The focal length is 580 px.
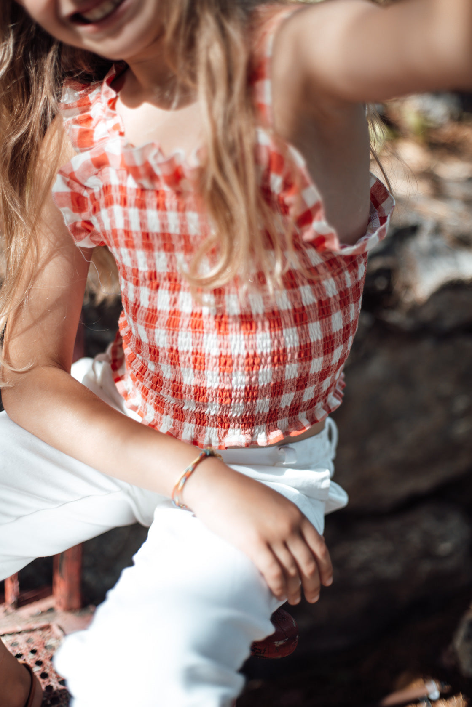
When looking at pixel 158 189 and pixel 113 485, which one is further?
pixel 113 485

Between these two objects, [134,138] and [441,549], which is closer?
[134,138]

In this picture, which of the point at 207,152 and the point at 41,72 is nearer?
the point at 207,152

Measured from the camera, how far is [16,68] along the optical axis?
59cm

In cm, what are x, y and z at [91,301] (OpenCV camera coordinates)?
(-27, -10, 109)

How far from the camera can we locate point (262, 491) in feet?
1.75

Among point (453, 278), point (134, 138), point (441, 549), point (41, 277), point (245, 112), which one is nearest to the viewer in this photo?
point (245, 112)

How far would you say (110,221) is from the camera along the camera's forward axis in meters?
0.55

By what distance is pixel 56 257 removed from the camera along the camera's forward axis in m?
0.62

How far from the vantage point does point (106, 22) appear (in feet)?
1.47

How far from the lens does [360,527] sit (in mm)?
1509

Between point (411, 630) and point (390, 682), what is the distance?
0.58 ft

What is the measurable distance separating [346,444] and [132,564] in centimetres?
58

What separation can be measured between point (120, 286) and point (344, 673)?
49.1 inches

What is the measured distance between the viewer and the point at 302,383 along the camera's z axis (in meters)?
0.60

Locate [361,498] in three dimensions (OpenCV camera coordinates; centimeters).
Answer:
(32, 36, 146)

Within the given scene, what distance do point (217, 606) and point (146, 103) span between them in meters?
0.44

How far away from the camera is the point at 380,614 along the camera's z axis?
61.7 inches

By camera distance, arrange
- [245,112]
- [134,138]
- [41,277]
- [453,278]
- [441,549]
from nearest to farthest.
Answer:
[245,112] < [134,138] < [41,277] < [453,278] < [441,549]

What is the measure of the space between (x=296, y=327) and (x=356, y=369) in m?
0.76

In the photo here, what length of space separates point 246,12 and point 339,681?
1.47 metres

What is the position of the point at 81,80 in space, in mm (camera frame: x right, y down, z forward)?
(-163, -287, 609)

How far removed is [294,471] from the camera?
62 centimetres
